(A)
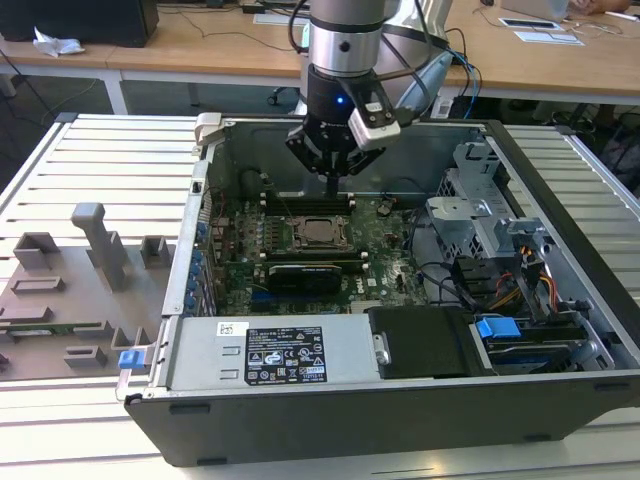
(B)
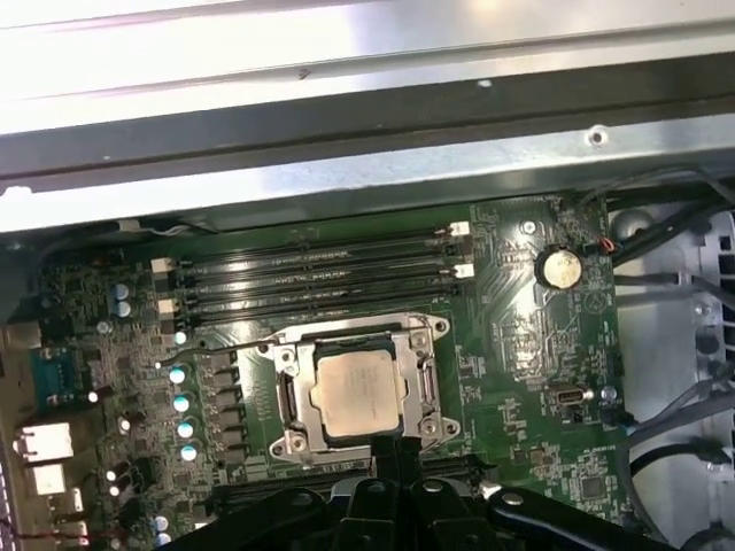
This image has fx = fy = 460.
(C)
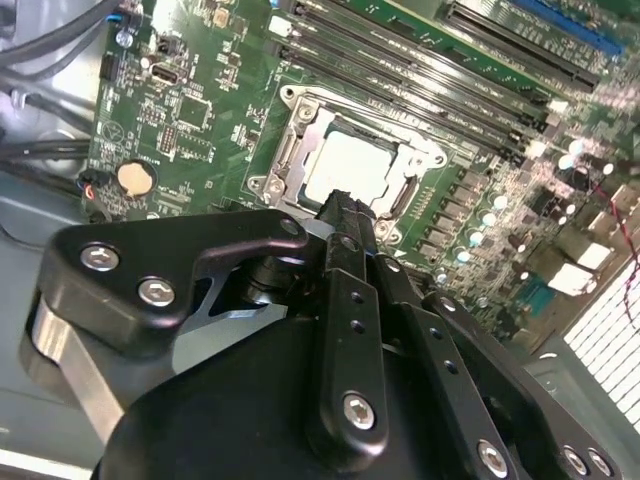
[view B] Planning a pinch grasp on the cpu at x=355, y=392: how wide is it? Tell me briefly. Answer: About 4.5 centimeters.
